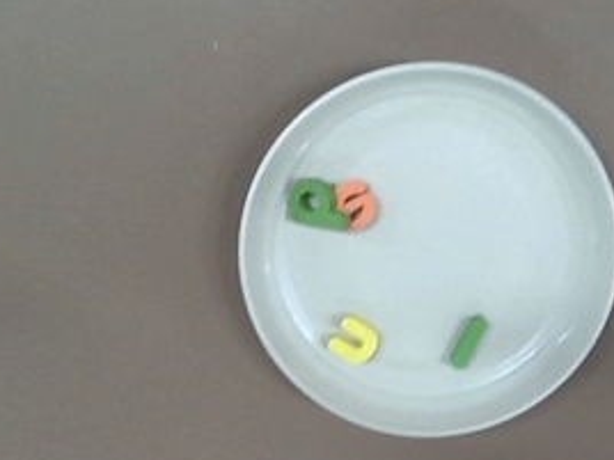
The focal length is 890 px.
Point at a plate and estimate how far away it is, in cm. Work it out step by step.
Location: (470, 294)
Edge pixels: (430, 62), (430, 435)
Size in the image = 435 - 62 = 373 px
True size ≈ 19.8 cm
Distance from the camera = focal length × true size / size in the image = 890 × 19.8 / 373 = 47.2 cm
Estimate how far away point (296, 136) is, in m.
0.455
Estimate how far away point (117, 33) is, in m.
0.457
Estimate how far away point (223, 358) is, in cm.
50.1
